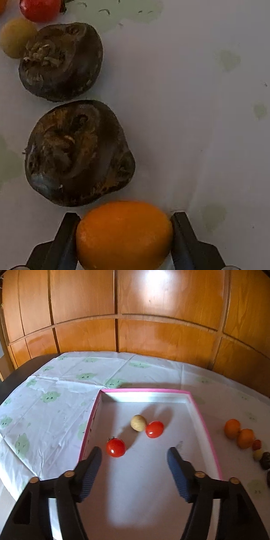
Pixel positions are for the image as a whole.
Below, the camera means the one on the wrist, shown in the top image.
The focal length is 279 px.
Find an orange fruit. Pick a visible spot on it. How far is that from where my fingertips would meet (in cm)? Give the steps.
Where the fingertips would meet: pixel (127, 222), depth ≈ 12.9 cm
Orange fruit: pixel (124, 241), depth ≈ 9.5 cm
Forward = object depth - fingertip depth = 9.5 - 12.9 = -3.4 cm
Right of the fingertips ≈ -0.1 cm
Down from the fingertips ≈ -0.3 cm
Distance = sqrt(forward^2 + right^2 + down^2) = sqrt((-3.4)^2 + (-0.1)^2 + (-0.3)^2) = 3.4 cm
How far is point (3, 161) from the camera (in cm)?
14.4
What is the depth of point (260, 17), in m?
0.135
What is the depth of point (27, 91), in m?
0.151
